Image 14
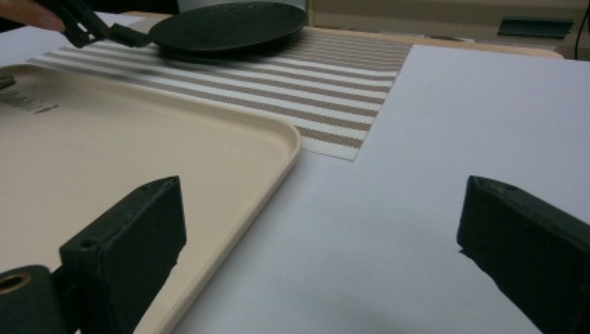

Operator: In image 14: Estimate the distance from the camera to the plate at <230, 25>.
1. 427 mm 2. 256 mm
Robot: 1
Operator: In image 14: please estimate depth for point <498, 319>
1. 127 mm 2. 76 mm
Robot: 1
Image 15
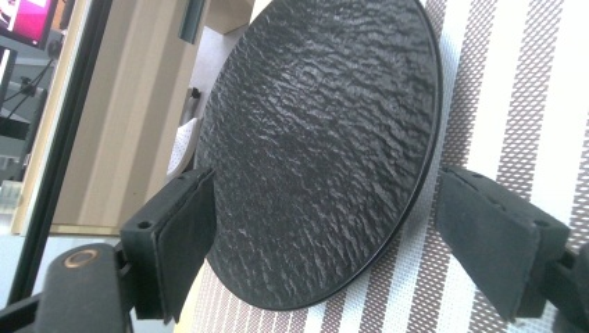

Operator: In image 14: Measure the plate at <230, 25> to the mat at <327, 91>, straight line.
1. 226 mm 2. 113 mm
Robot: 1
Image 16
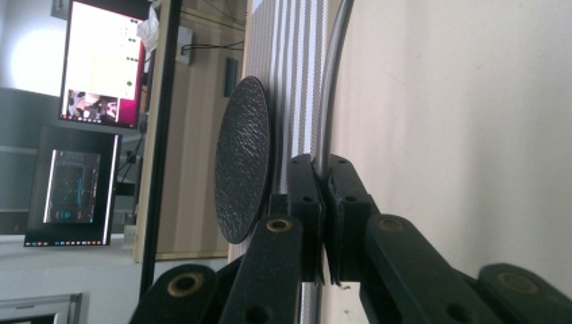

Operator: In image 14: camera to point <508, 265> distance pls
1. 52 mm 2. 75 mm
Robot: 2
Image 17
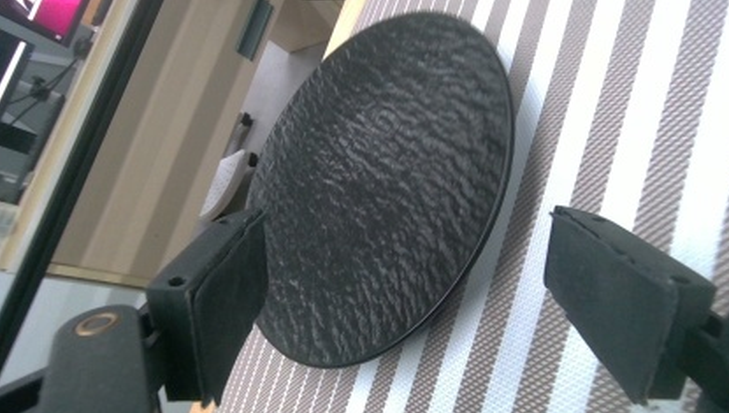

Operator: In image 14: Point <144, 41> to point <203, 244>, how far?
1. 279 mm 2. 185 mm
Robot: 1
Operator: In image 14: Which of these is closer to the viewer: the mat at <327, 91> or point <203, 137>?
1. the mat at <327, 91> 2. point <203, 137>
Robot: 2
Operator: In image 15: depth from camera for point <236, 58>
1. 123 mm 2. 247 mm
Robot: 2
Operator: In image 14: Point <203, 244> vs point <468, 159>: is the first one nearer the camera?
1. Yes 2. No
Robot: 1
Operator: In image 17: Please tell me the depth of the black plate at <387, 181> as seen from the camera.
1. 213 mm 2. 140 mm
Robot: 1
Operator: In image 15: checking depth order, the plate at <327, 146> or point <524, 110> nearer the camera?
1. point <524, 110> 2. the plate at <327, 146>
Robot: 1
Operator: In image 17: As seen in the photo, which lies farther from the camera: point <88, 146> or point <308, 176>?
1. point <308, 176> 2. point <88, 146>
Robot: 2
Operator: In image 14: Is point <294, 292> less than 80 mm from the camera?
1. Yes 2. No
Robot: 2
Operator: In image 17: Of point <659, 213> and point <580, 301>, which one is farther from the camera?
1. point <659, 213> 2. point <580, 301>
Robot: 1
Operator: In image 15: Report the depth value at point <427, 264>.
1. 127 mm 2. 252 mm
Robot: 1
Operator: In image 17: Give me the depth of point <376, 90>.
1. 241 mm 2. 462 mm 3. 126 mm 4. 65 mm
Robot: 1
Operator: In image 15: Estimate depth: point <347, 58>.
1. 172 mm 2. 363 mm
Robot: 1
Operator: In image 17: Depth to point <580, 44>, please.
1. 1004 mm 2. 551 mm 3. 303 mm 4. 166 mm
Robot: 4
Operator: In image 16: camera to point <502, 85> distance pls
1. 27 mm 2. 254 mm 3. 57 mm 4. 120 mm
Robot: 4
